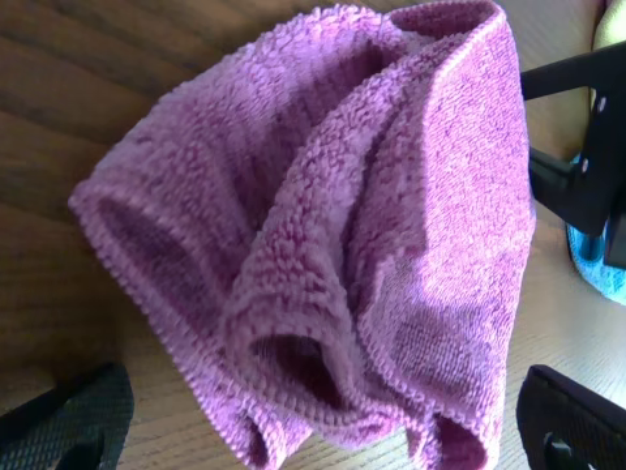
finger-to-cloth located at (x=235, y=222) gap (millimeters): 42
